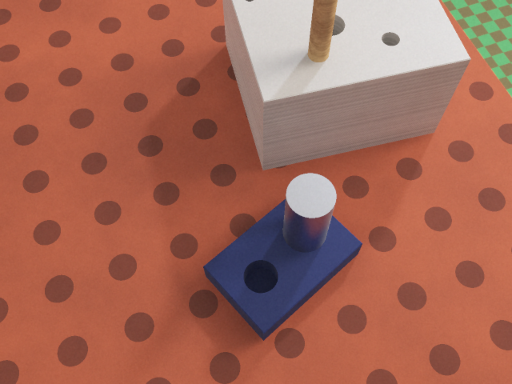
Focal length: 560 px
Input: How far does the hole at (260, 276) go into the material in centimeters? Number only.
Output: 1.3
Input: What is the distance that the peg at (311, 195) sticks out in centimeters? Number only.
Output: 4.7
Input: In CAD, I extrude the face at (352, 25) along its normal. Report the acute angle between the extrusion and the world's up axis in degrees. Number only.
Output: 0
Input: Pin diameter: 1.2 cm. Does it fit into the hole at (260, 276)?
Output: Yep.
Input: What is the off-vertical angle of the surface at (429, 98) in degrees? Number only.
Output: 0
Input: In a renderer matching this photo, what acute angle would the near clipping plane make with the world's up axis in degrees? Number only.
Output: 63
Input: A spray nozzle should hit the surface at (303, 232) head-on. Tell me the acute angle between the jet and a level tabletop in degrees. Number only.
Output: 0
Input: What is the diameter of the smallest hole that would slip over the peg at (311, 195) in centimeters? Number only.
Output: 2.5
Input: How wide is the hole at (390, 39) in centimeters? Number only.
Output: 1.0
